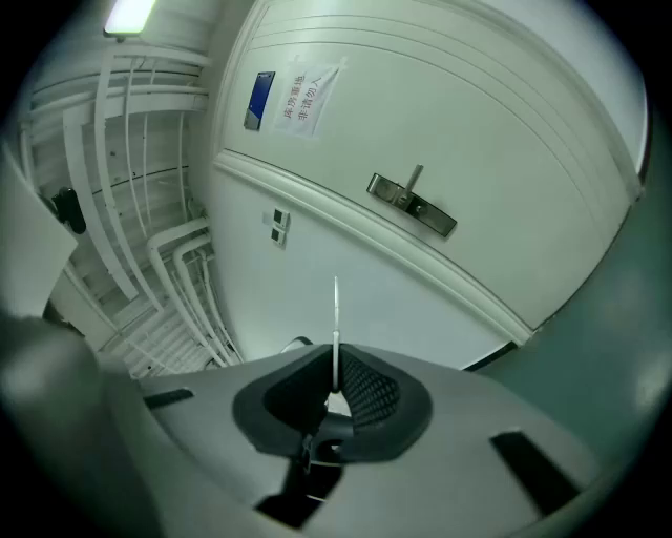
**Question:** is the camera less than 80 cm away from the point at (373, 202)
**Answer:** yep

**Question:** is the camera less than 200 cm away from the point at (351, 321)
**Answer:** yep

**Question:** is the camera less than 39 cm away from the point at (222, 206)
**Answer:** nope

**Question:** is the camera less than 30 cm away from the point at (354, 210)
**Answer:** nope

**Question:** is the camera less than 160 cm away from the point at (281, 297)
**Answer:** yep

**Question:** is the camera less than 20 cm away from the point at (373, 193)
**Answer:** nope

